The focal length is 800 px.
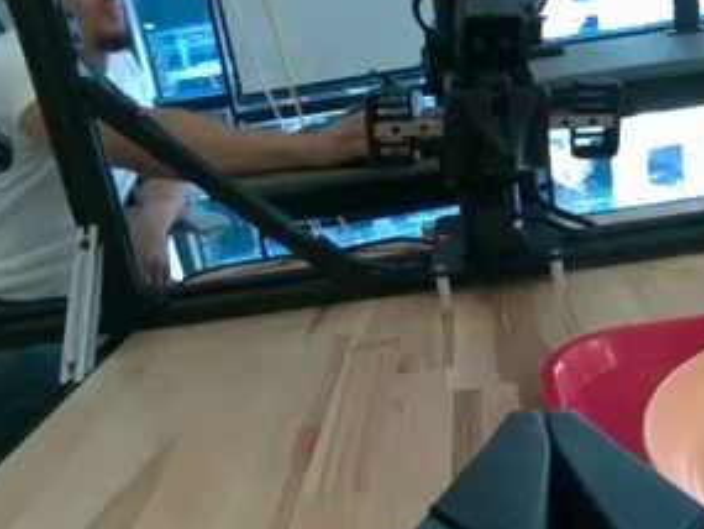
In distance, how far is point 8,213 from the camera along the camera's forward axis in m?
0.947

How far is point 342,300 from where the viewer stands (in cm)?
78.5

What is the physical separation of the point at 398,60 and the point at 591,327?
2842 millimetres

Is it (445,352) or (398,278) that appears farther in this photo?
(398,278)

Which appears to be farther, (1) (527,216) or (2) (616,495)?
(1) (527,216)

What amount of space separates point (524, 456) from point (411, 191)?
3.223 feet

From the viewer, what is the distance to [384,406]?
551mm

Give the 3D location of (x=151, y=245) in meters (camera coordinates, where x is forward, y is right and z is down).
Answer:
(0.853, -0.198, -0.018)

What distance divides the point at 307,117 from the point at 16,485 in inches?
115.66

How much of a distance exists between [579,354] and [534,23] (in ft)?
0.836

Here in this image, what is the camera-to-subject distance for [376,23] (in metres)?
3.297

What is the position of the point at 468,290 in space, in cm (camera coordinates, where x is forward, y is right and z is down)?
(74.6, 11.1, 2.4)

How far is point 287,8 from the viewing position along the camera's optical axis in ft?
11.021

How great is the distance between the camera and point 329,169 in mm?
1119

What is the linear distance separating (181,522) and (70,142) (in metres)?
0.422

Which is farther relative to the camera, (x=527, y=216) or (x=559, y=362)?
(x=527, y=216)

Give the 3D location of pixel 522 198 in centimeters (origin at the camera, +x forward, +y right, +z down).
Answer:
(76.8, 16.7, -6.4)

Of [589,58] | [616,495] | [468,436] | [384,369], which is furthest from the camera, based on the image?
[589,58]

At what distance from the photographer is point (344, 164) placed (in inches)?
44.71

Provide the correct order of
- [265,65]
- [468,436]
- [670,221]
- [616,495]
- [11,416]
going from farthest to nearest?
[265,65]
[670,221]
[11,416]
[468,436]
[616,495]

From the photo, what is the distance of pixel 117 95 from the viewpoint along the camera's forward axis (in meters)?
0.772

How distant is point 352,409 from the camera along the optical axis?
0.557m

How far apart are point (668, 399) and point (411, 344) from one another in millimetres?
267
